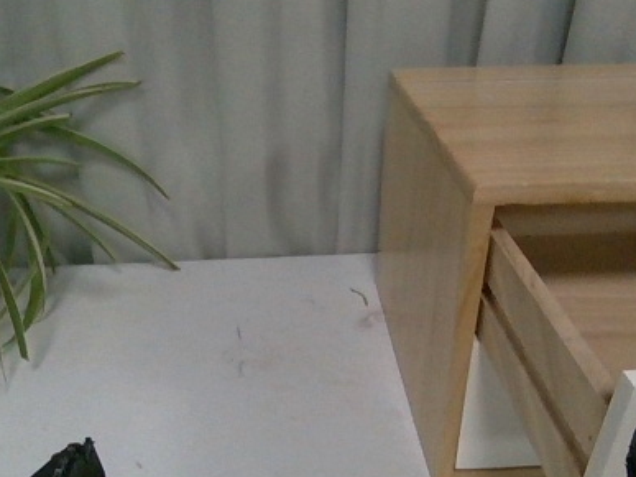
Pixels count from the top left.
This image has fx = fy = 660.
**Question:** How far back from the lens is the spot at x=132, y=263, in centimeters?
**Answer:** I'd say 68.5cm.

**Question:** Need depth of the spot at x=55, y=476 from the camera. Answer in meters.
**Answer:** About 0.084m from the camera.

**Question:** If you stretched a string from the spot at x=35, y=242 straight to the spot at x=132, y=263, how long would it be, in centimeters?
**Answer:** Straight line: 14.2cm.

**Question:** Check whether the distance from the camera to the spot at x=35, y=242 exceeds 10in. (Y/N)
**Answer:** Y

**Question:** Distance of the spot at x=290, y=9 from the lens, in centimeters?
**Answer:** It's roughly 58.0cm from the lens.

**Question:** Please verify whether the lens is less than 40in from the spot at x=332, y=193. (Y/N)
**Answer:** Y

